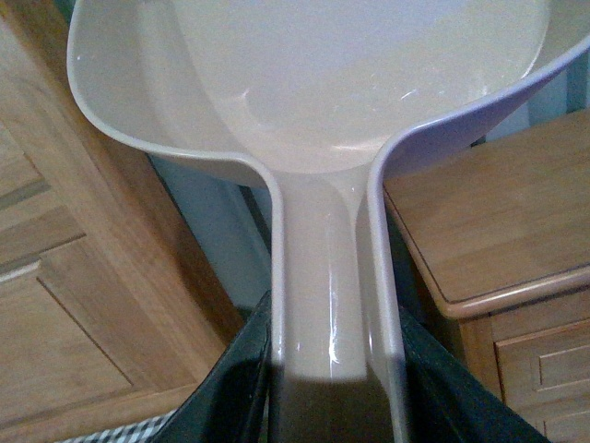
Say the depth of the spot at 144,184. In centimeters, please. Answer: 33.9
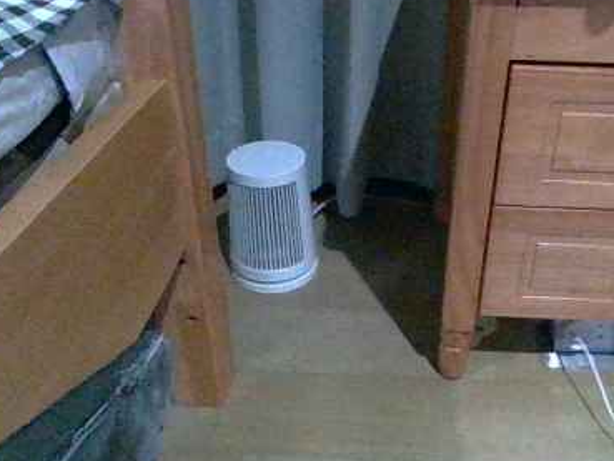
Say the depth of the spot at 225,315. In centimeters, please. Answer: 78.7
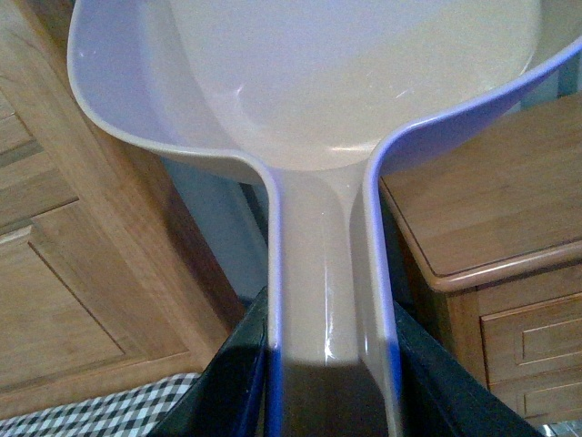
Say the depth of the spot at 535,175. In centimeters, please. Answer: 53.3
